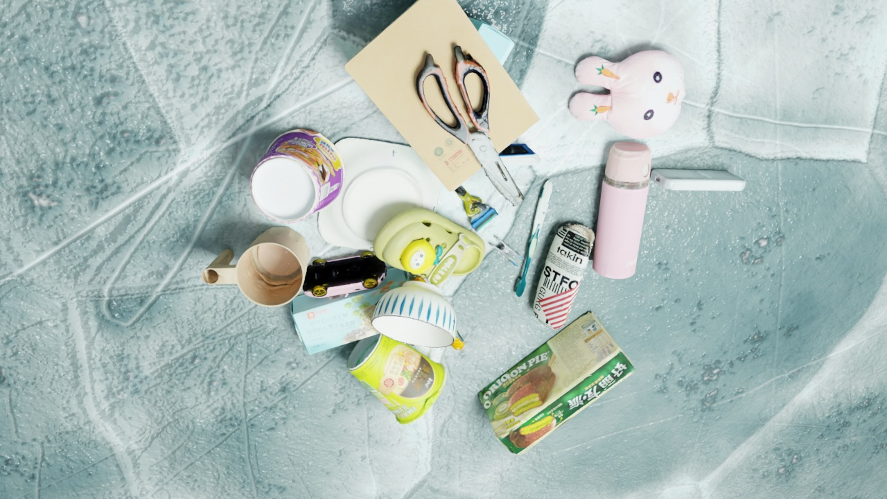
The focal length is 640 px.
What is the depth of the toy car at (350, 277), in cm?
89.7
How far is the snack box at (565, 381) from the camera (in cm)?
103.0
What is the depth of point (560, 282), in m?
0.945
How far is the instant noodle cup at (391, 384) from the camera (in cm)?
96.4
